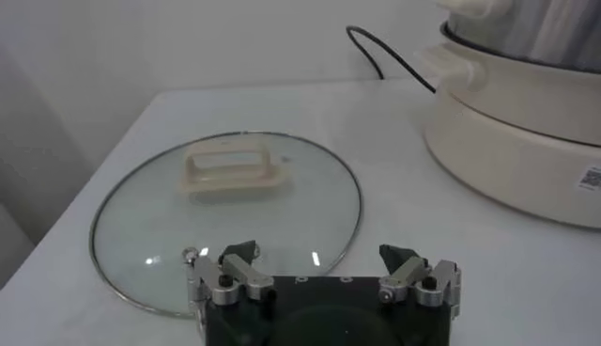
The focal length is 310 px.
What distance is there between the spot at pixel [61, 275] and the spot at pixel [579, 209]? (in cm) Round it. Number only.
46

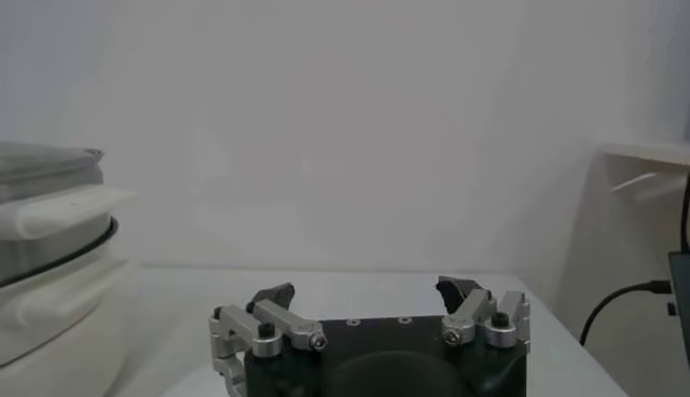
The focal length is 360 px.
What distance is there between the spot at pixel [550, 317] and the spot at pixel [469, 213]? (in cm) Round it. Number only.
19

